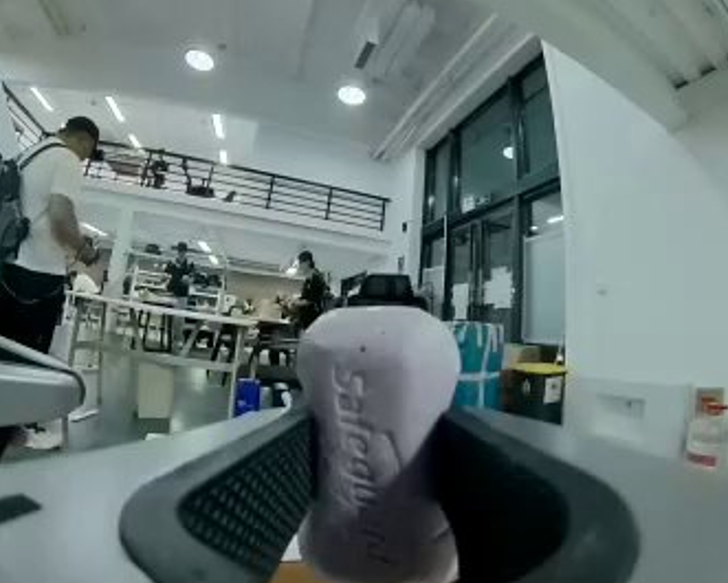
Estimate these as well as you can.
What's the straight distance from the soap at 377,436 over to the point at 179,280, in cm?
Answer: 568.5 centimetres
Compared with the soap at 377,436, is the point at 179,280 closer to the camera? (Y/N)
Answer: N
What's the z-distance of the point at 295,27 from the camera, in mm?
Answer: 4140 millimetres
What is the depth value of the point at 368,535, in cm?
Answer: 9.4 centimetres
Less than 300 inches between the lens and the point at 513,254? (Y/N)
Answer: Y
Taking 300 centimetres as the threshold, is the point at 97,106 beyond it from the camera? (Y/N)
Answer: Y
